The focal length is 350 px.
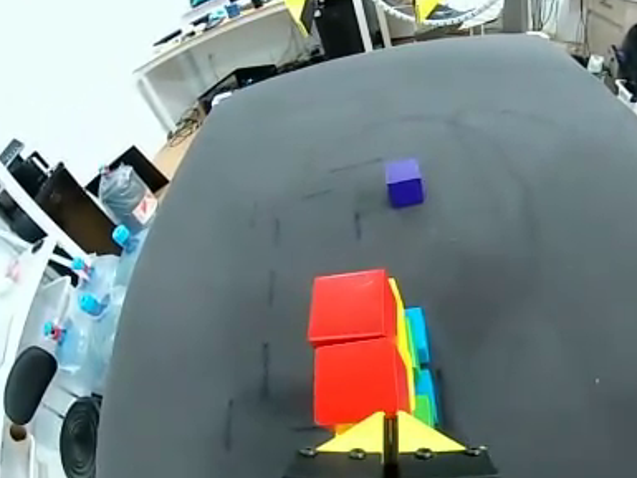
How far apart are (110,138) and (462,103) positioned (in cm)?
247.9

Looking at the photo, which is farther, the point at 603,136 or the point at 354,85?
the point at 354,85

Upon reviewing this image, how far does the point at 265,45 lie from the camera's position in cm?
277.6

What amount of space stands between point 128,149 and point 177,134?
3.205ft

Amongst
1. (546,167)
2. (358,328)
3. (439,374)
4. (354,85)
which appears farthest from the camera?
(354,85)

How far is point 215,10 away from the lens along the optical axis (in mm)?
2169

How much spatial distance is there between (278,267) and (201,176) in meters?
0.254

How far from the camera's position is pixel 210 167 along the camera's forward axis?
0.500 metres

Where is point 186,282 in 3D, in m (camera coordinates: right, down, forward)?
(-0.146, 0.042, 0.360)

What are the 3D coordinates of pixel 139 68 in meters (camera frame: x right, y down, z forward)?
(-1.441, -1.336, 2.224)

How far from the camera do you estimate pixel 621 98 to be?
1.186 meters

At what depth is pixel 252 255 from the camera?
346 millimetres

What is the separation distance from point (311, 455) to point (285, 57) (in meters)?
3.275

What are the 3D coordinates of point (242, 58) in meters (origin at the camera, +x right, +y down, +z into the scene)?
(-0.768, -1.667, 2.883)

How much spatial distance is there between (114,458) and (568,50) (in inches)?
114.04

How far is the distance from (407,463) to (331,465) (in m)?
0.019

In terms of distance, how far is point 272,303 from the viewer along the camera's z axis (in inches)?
11.79

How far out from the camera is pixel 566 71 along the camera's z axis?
403 mm

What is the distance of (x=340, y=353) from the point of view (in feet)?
0.396

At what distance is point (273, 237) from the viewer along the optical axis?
35.1 cm

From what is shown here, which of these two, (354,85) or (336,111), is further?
(354,85)

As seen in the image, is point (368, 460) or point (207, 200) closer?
point (368, 460)

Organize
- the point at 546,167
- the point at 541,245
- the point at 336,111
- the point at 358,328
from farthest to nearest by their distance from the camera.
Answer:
the point at 336,111 → the point at 546,167 → the point at 541,245 → the point at 358,328
